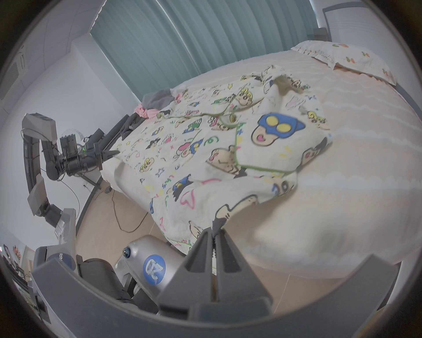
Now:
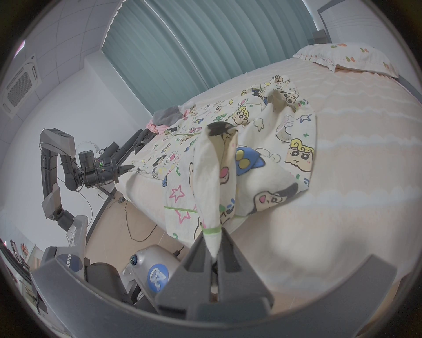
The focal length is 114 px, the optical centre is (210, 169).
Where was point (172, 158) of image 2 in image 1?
[168, 141]
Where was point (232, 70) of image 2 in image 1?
[227, 57]
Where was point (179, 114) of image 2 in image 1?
[171, 97]
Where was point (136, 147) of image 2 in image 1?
[123, 133]
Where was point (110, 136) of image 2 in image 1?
[94, 122]
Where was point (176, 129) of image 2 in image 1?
[169, 111]
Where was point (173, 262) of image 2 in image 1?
[168, 251]
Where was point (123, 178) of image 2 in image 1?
[110, 165]
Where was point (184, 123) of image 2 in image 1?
[178, 106]
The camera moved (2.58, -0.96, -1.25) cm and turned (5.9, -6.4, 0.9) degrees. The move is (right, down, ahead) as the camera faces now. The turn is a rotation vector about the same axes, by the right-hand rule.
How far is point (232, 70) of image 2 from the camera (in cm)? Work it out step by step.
Same point in image 1: (227, 57)
Lens distortion: too large to triangulate
Depth by eye ≈ 118.8 cm
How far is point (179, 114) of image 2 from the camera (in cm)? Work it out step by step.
Same point in image 1: (171, 97)
Lens distortion: too large to triangulate
Depth by eye ≈ 64.3 cm
